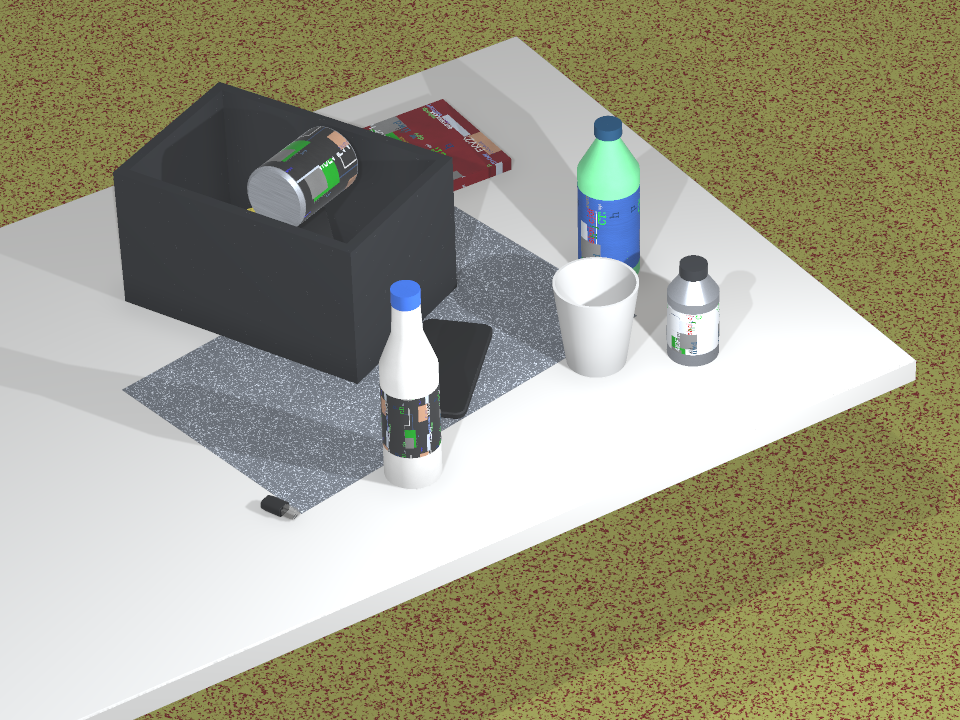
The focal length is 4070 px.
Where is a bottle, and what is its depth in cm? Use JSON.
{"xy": [409, 395], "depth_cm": 407.2}
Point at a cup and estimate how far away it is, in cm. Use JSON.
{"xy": [595, 313], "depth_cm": 421.9}
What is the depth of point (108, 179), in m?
5.831
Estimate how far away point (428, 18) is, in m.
6.152
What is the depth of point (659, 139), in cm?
587.8
